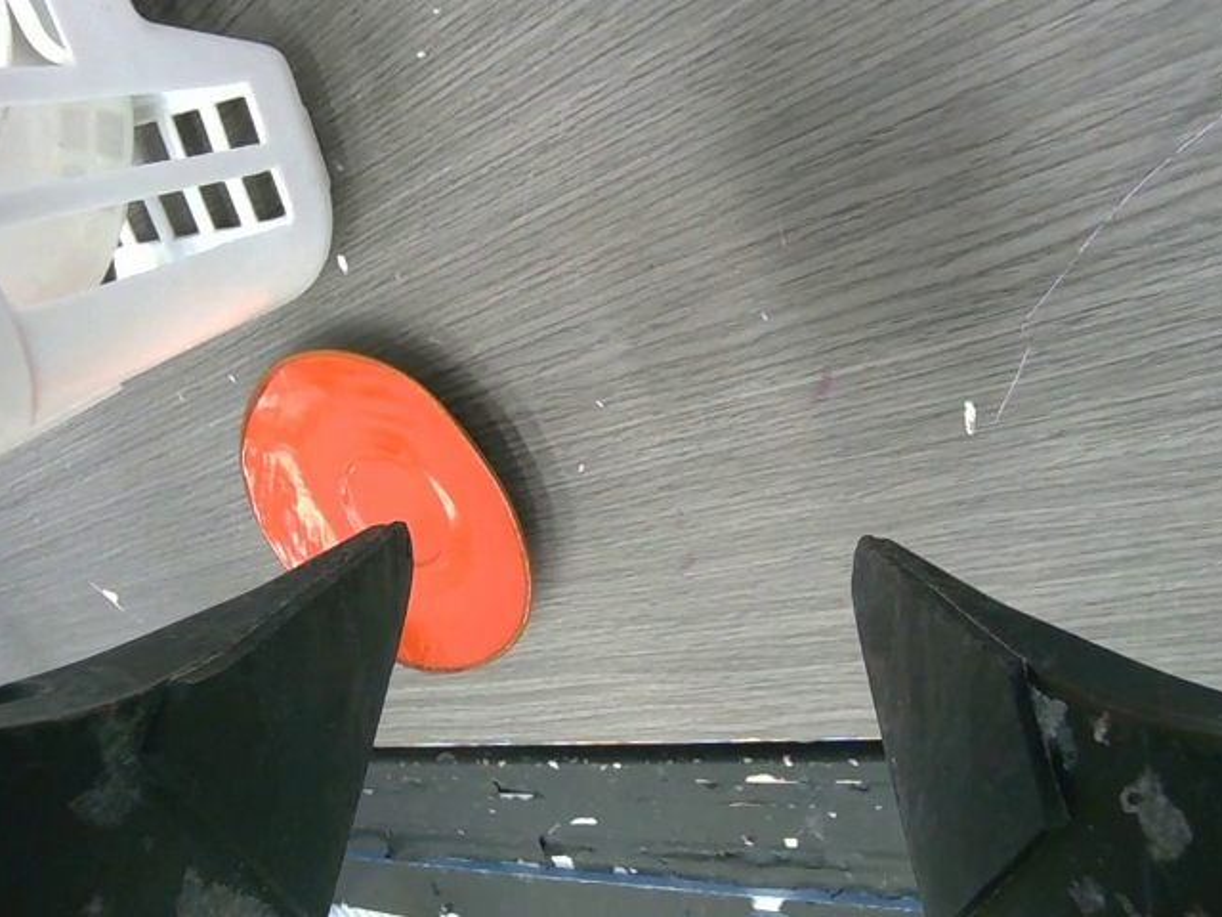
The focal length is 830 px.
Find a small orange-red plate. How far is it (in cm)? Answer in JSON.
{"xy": [382, 501], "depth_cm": 26.9}
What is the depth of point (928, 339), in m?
0.190
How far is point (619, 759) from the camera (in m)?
0.306
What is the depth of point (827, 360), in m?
0.202
